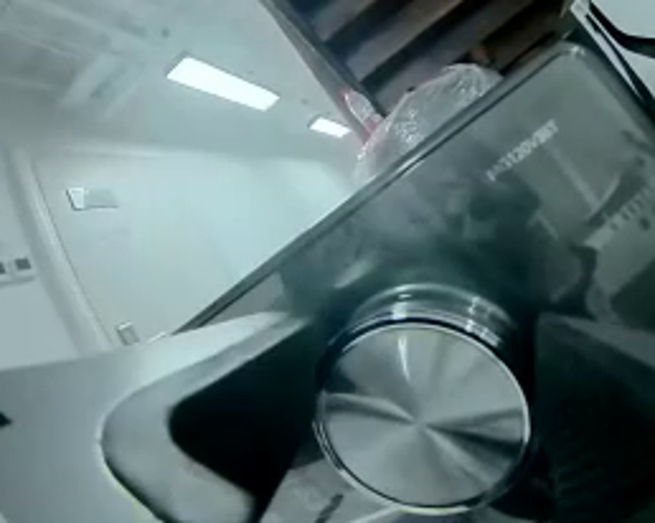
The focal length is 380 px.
**Question:** How far is the dial at column 422, row 427 away from pixel column 382, row 52, in cm? Number only.
**Answer:** 178

**Question:** In terms of distance from the camera, does pixel column 74, row 186 exceed the dial at column 422, row 427? Answer yes or no.
**Answer:** yes

**Question:** Can you tell me whether pixel column 524, row 448 or pixel column 102, row 237 is closer to the camera?
**Answer:** pixel column 524, row 448

